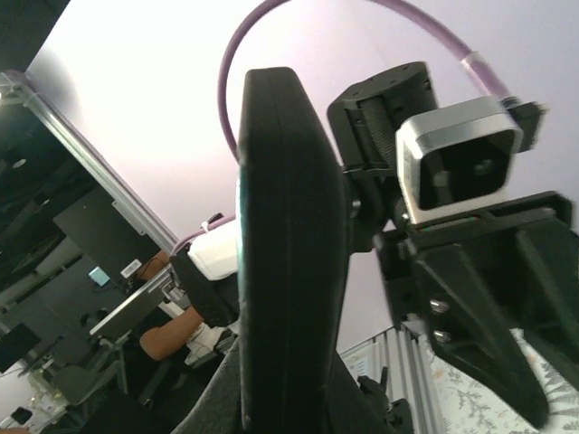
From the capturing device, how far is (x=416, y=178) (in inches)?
7.27

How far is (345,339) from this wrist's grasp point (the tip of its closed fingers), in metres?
0.864

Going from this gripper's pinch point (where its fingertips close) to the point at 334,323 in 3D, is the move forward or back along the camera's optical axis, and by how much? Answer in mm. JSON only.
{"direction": "back", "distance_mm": 38}

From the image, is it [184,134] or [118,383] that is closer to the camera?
[184,134]

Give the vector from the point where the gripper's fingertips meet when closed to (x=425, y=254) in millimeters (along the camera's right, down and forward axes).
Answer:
(67, -16, 98)

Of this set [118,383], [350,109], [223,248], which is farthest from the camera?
[118,383]

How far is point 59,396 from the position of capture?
2.716 m

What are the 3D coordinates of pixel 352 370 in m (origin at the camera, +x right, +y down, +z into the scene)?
(0.012, 0.029, 0.072)

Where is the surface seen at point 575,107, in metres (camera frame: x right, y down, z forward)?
(0.474, -0.182, 0.652)

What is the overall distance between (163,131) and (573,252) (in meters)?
0.747

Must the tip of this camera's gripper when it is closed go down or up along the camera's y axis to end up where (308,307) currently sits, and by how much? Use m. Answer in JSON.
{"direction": "up", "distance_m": 0.022}

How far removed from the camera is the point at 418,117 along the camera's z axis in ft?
0.589

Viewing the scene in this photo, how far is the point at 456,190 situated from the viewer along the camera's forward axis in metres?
0.192

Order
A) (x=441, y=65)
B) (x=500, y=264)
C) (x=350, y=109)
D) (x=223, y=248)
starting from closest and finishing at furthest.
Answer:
(x=500, y=264), (x=350, y=109), (x=223, y=248), (x=441, y=65)

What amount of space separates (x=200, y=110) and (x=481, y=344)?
0.695 metres

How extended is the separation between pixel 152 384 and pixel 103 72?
3.416m

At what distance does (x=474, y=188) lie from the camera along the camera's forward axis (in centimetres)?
19.2

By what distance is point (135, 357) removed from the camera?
356.8cm

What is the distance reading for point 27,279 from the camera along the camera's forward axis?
368.5 centimetres

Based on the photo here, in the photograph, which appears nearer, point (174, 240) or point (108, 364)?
point (174, 240)

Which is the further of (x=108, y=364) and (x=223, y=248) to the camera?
(x=108, y=364)

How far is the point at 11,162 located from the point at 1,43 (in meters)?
1.495

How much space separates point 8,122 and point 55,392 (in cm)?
238.1

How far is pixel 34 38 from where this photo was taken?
277.2 cm

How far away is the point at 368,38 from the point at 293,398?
2.299ft

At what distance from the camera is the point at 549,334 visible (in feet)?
0.589

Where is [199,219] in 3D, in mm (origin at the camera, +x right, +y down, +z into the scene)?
(-199, 5, 852)
